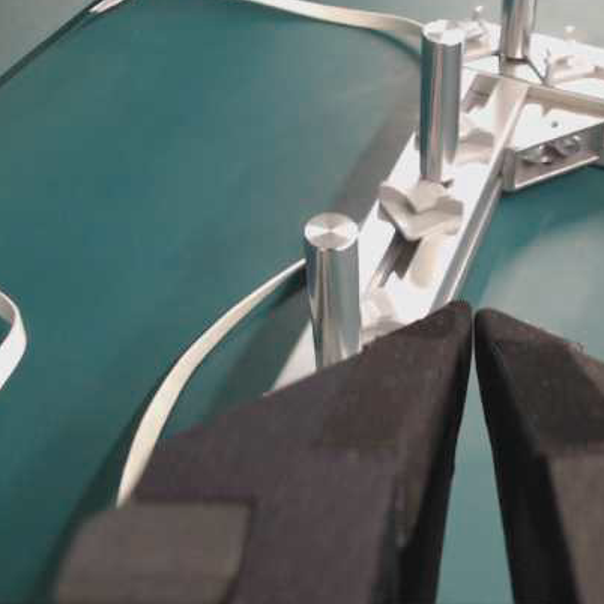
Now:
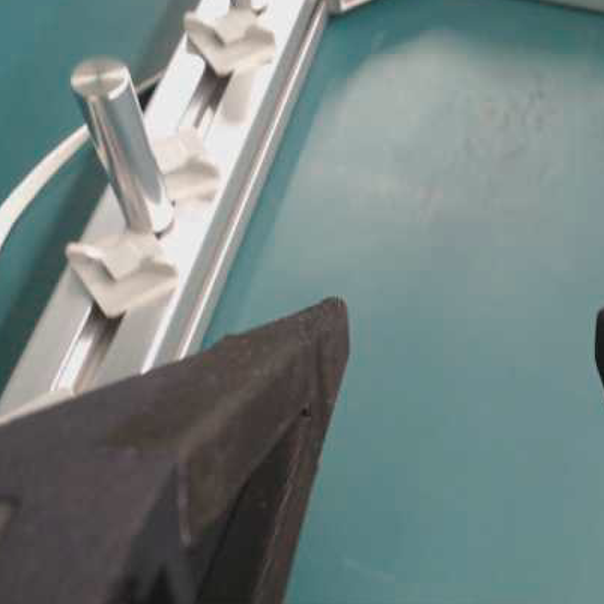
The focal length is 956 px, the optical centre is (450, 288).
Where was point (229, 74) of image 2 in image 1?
[418, 241]
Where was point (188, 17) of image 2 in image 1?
[383, 185]
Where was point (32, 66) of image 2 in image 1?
[219, 223]
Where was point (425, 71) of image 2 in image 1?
[593, 252]
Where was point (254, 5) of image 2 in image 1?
[443, 177]
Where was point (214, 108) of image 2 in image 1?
[400, 273]
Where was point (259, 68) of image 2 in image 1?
[446, 236]
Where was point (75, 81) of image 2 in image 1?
[310, 233]
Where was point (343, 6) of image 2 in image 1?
[516, 186]
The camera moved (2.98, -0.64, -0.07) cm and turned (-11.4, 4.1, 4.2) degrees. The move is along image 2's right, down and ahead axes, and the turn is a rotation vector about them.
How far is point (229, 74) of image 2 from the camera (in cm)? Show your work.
Match in image 1: (418, 241)
Lens distortion: small
Without the rotation = (418, 241) rotated by (11.4, -4.1, -4.2) degrees = (336, 50)
Parallax in x = 336 - 229 = 107 px
Pixels from centre = 336 - 450 = -114 px
Depth = (focal length * move right - pixels from centre * move ahead) / parallax = (956 * 2.98 - (-114) * (-0.07)) / 107 = (2848.88 - 7.98) / 107 = 2840.9 / 107 = 26.6 cm
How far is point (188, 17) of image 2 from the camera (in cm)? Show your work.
Match in image 1: (383, 185)
Lens distortion: small
Without the rotation = (383, 185) rotated by (11.4, -4.1, -4.2) degrees = (294, -8)
Parallax in x = 294 - 188 = 106 px
Pixels from centre = 294 - 450 = -156 px
Depth = (focal length * move right - pixels from centre * move ahead) / parallax = (956 * 2.98 - (-156) * (-0.07)) / 106 = (2848.88 - 10.92) / 106 = 2837.96 / 106 = 26.8 cm
